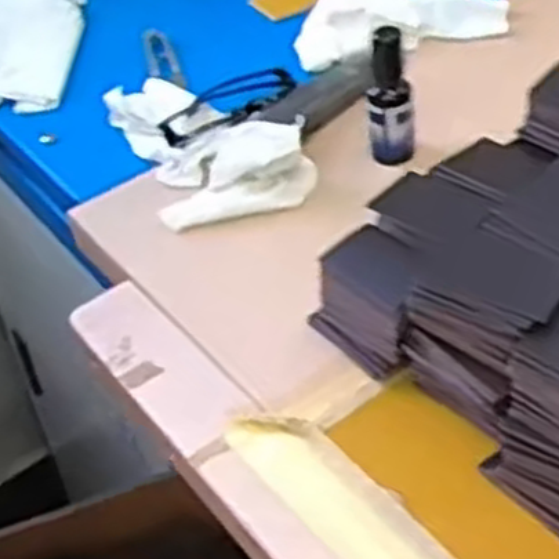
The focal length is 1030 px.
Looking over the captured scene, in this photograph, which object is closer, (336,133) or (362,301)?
(362,301)

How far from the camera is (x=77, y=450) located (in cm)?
136.1

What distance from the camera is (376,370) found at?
0.510 meters

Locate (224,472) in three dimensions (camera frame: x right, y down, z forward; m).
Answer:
(-0.025, 0.088, 0.482)

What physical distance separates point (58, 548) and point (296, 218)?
28.4 centimetres

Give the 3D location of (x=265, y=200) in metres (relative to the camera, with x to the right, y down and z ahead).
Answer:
(-0.008, -0.048, 0.628)

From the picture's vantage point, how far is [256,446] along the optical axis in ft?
1.610

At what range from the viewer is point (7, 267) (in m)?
1.165

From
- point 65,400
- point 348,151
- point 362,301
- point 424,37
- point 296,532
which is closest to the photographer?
point 296,532

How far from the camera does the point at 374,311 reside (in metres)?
0.511

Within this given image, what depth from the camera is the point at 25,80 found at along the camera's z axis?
813 mm

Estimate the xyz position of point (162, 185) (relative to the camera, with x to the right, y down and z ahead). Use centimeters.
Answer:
(-7.6, -6.1, 66.2)

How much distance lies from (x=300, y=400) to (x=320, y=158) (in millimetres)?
203

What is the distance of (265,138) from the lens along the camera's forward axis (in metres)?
0.617

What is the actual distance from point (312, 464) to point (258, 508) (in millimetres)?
31

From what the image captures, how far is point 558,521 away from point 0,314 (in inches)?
34.43

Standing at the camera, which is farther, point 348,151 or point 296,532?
point 348,151

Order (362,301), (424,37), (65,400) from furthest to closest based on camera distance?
(65,400)
(424,37)
(362,301)

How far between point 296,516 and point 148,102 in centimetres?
34.7

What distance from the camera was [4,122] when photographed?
29.50 inches

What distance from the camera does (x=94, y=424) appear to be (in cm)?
136.5

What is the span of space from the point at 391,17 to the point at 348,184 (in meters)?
0.174

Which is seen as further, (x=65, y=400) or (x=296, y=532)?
(x=65, y=400)
